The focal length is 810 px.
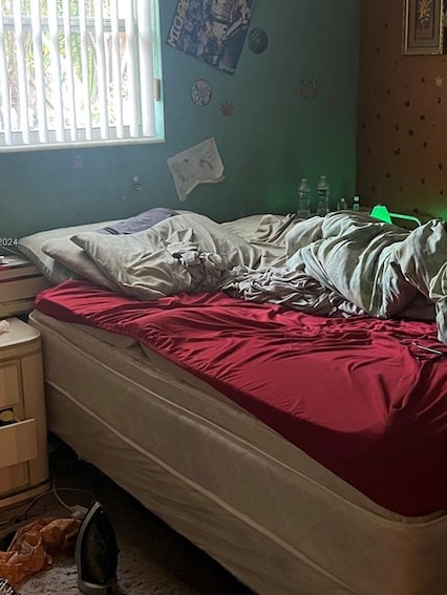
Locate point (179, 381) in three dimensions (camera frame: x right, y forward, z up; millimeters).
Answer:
(-111, 2091, -213)

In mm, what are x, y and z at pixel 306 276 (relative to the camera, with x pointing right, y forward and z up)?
(254, 2470, 65)

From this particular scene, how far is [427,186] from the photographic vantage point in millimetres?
3451

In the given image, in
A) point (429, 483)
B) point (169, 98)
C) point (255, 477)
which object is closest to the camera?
point (429, 483)

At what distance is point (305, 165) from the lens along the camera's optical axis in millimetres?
3604

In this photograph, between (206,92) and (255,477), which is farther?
(206,92)

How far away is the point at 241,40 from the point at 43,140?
96 centimetres

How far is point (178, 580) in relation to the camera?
2.14m

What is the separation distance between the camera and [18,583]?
214 centimetres

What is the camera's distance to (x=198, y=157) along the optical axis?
10.9 ft

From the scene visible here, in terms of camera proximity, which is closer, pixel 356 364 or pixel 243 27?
pixel 356 364

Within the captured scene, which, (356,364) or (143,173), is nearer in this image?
(356,364)

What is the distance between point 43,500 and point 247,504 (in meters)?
0.92

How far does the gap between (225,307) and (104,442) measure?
53 cm

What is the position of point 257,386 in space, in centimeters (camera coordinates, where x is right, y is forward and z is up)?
(8, 184, -20)

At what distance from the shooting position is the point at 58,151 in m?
2.95

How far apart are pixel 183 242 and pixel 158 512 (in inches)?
36.2

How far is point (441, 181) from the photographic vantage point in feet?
11.1

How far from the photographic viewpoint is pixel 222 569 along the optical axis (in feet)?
7.13

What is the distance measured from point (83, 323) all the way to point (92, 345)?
0.25 ft

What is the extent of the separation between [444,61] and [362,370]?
75.8 inches

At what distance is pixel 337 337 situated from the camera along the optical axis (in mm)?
2102

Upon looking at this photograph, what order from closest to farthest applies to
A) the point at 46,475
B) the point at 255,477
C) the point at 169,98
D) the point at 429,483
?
the point at 429,483, the point at 255,477, the point at 46,475, the point at 169,98
